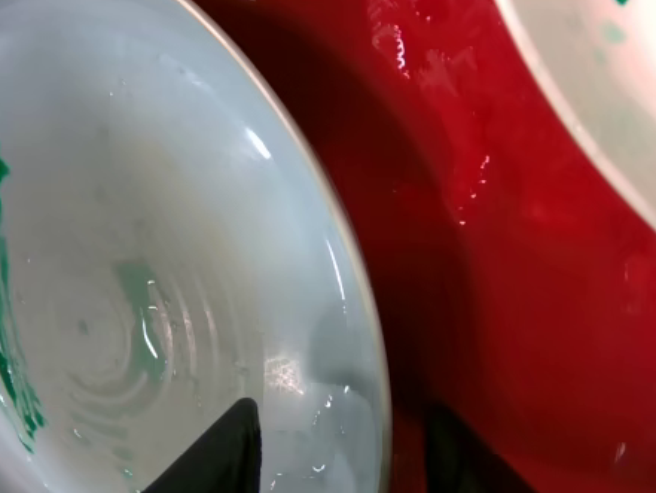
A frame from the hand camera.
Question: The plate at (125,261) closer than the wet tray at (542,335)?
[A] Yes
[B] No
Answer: B

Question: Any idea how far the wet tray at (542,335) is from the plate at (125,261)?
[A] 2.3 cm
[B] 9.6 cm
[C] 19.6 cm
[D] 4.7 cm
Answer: B

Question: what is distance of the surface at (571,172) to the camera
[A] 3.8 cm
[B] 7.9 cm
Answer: B

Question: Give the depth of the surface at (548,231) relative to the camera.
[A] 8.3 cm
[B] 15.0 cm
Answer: A

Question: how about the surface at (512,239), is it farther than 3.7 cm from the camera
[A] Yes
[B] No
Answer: A

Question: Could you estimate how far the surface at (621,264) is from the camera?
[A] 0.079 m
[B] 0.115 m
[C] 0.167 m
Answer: A

